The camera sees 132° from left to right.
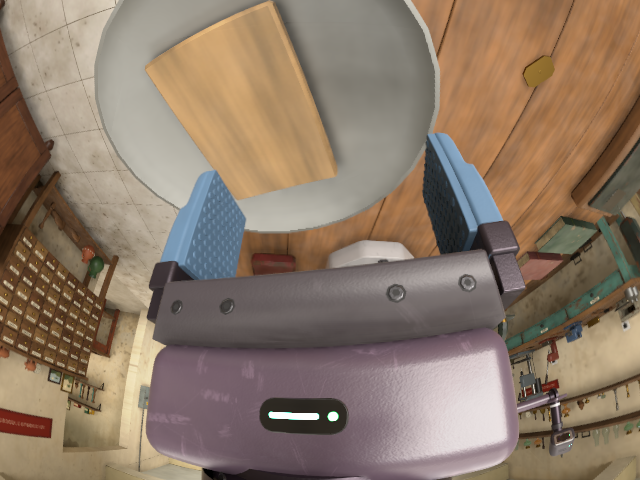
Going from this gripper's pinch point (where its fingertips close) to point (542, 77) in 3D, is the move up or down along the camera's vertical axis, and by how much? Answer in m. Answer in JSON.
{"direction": "up", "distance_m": 0.220}

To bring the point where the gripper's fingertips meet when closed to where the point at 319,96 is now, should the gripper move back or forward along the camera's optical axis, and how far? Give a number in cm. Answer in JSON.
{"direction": "forward", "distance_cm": 2.0}

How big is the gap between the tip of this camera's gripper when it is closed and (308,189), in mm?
85

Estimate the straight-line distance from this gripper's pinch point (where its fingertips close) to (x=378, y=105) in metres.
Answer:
0.067

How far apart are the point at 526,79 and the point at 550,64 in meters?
0.054

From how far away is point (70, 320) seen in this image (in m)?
1.503

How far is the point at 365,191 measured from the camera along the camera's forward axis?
0.687 ft

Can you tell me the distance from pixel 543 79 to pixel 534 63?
0.117ft

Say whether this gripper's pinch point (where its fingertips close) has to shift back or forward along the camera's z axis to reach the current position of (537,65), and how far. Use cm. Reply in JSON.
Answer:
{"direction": "forward", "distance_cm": 13.5}

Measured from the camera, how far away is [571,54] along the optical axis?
23.1cm

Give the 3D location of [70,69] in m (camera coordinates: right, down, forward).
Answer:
(-1.284, -0.877, 0.818)

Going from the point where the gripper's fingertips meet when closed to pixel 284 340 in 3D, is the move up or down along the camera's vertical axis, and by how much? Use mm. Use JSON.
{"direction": "down", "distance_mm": 52}

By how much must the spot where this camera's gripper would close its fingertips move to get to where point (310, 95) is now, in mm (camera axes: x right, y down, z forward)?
(-7, -52, 12)

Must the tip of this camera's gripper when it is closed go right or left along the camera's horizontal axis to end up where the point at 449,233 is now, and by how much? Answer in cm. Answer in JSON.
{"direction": "right", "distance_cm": 4.6}

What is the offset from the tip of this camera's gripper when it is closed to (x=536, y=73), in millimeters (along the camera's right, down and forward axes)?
(324, -222, 146)

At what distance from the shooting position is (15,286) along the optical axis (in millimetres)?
960

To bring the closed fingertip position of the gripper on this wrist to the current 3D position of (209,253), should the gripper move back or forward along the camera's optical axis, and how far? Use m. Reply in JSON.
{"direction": "back", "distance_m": 0.019}

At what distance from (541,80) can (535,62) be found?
0.117 feet

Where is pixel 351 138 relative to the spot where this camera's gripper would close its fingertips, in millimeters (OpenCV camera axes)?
(19, -38, 45)

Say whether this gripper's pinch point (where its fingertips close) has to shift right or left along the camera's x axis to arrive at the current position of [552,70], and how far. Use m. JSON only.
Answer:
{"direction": "right", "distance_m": 0.354}
